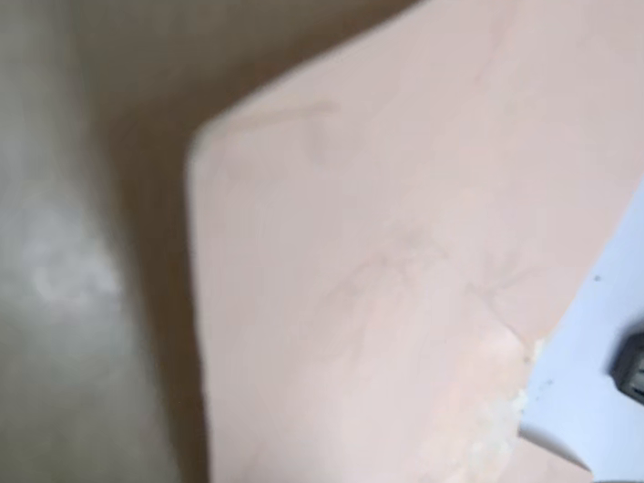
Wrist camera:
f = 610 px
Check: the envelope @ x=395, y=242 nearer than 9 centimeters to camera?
Yep
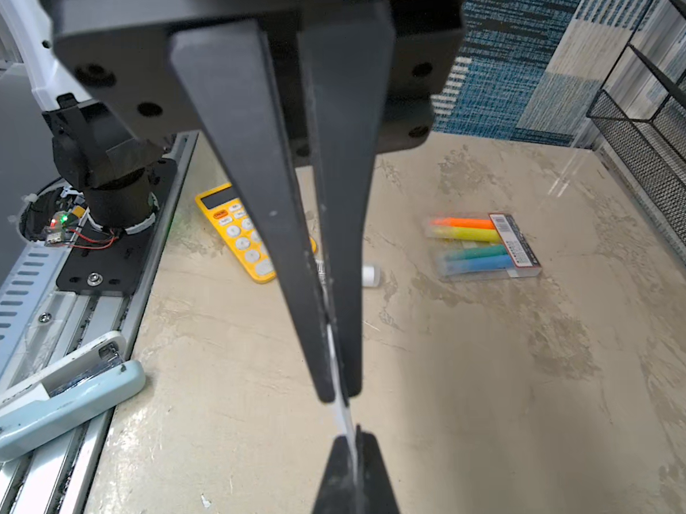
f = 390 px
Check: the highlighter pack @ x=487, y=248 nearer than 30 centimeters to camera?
Nope
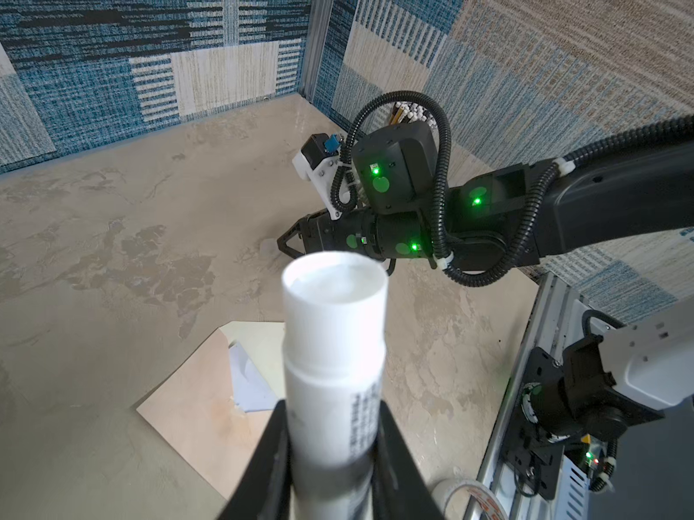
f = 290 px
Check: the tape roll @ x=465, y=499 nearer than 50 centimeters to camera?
Yep
